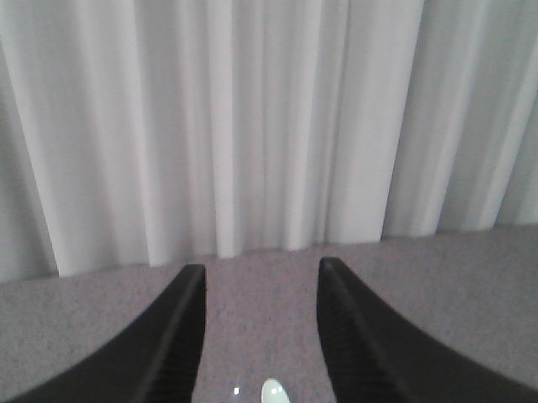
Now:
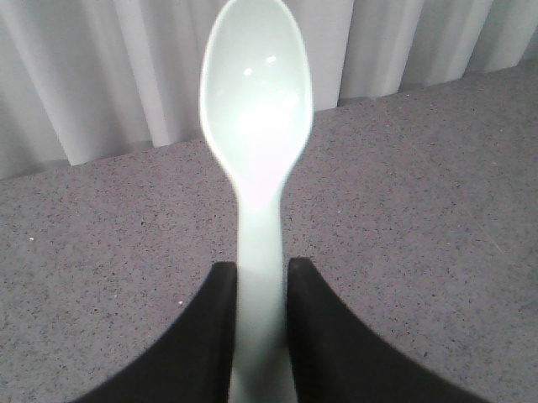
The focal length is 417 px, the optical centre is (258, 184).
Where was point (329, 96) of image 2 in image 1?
[373, 233]
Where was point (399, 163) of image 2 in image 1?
[439, 293]
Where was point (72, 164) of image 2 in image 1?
[151, 265]
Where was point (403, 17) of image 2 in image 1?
[437, 171]
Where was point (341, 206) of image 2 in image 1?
hidden
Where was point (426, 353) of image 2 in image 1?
out of view
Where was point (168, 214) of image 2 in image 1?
[229, 313]
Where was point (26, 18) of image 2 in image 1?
[153, 147]
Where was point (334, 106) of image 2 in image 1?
[378, 240]
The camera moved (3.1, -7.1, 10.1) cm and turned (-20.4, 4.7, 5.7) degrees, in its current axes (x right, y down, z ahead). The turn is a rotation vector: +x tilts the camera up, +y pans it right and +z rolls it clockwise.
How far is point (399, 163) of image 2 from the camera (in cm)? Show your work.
Match in image 1: (439, 293)
Lens distortion: small
Corrected for the turn = (439, 293) rotated by (20.4, -4.7, -5.7) degrees = (398, 125)
Shift in y = 125 - 163 = -38 px
Pixels from centre = 125 - 184 = -59 px
Depth = (focal length · move down - pixels from centre · move ahead) / shift = (417 · (-7.1) - (-59) · 10.1) / (-38) = (-2960.7 - (-595.9)) / (-38) = -2364.8 / (-38) = 62.2 cm
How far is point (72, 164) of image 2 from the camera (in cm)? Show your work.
Match in image 1: (151, 265)
Lens distortion: small
Corrected for the turn = (151, 265) rotated by (20.4, -4.7, -5.7) degrees = (116, 127)
Shift in x = 116 - 72 = 44 px
Pixels from centre = 116 - 258 = -142 px
Depth = (focal length · move right - pixels from centre · move ahead) / shift = (417 · 3.1 - (-142) · 10.1) / 44 = (1292.7 - (-1434.2)) / 44 = 2726.9 / 44 = 62.0 cm
